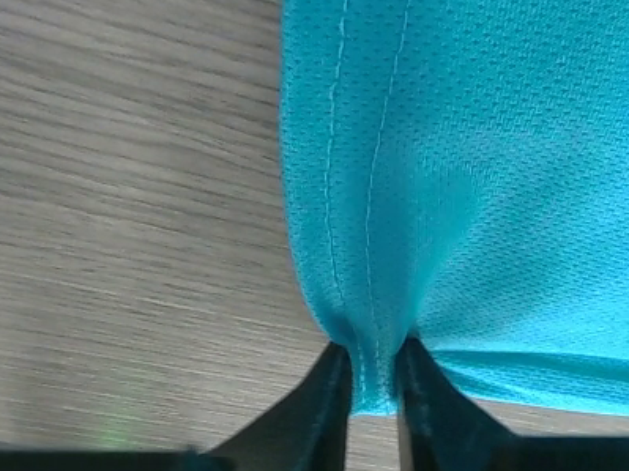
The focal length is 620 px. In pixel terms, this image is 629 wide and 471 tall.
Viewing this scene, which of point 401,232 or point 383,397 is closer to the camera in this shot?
point 401,232

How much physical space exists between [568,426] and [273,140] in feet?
0.43

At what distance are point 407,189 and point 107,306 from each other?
7.8cm

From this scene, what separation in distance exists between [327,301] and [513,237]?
0.131 feet

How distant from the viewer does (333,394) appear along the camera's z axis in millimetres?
107

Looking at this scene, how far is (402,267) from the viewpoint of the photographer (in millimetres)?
120

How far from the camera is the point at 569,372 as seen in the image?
0.14 m

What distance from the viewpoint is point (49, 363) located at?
0.17 metres

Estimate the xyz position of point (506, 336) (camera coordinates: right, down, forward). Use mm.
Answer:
(43, 23, 135)

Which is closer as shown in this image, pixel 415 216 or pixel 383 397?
pixel 415 216

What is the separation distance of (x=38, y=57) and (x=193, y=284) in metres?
0.06

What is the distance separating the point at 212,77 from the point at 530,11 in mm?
47

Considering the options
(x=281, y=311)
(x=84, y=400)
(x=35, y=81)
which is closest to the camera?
(x=35, y=81)

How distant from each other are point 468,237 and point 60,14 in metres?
0.07

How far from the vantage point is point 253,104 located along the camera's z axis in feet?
0.33

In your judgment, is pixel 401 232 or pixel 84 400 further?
pixel 84 400

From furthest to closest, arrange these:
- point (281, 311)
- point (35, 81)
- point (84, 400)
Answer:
point (84, 400) → point (281, 311) → point (35, 81)

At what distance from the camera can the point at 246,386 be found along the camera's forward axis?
17.1 centimetres

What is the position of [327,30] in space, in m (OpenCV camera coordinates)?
(0.002, -0.028, 0.088)

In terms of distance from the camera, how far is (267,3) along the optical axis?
8.6 centimetres

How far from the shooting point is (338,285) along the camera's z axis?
12.4 centimetres

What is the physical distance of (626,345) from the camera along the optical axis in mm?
134

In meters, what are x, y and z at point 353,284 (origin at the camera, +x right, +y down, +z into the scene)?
(0.008, 0.010, 0.124)
